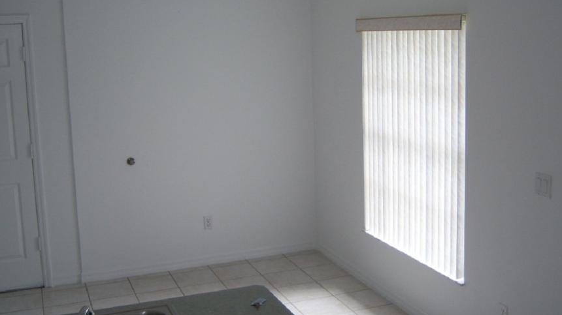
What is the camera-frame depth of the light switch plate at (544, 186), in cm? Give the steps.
Edge pixels: (543, 172), (543, 196)
Real size parallel to the image plane ≈ 11.8 cm
Size in the image = 196 − 172 = 24 px
Focal length ≈ 700 px
Distance = focal length × real size ÷ size in the image = 700 × 11.8 ÷ 24 = 344.2 cm
